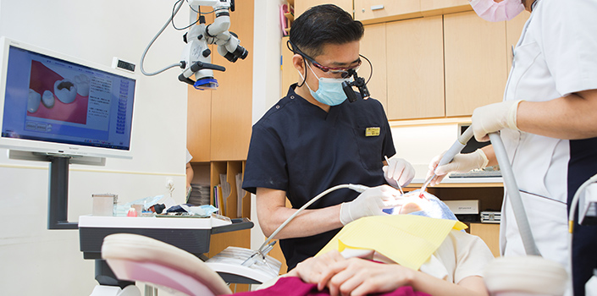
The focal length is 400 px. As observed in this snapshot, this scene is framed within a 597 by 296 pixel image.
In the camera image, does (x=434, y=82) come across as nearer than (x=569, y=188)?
No

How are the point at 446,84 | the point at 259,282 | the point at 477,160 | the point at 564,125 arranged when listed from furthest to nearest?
the point at 446,84
the point at 477,160
the point at 259,282
the point at 564,125

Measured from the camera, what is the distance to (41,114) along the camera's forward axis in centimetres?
126

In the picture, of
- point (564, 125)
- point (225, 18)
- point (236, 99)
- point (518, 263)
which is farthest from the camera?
point (236, 99)

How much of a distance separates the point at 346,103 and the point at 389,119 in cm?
169

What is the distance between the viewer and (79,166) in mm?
1714

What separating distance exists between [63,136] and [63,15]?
0.70 m

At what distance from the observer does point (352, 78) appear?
59.8 inches

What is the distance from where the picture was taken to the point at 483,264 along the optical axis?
0.92 metres

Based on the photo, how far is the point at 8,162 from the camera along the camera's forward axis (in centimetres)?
147

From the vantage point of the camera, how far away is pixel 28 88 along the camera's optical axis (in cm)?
122

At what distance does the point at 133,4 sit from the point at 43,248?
49.7 inches

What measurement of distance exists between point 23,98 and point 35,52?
0.15 metres

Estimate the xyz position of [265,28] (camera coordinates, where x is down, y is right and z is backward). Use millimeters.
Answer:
(-1015, -280, -3424)

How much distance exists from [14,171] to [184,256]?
123 centimetres

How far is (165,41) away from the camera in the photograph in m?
2.27

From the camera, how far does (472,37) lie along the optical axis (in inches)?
116

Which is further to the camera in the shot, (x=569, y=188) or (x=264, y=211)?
(x=264, y=211)

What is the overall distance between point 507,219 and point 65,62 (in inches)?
54.6

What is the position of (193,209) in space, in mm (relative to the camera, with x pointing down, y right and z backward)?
(215, -368, -1417)

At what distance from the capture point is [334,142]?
1410 millimetres

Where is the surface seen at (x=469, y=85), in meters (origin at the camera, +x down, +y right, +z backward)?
(-0.45, 1.24, -2.94)
